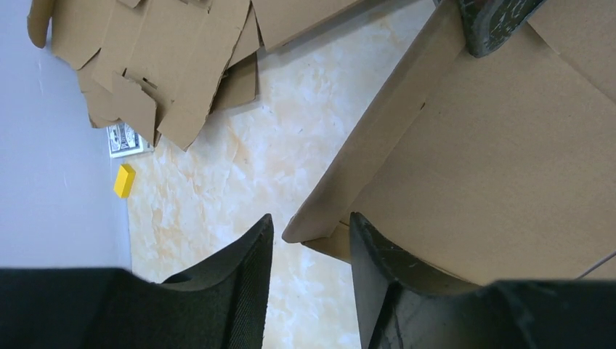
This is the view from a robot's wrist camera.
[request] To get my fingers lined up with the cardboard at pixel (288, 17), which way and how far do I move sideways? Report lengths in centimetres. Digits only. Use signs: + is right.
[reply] -2.3
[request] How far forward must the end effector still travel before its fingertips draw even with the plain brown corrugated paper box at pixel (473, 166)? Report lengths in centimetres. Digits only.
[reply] 2.7
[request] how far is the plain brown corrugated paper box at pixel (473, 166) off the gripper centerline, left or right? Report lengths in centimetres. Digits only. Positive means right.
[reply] +8.4
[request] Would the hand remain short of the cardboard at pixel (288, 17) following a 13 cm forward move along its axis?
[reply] yes
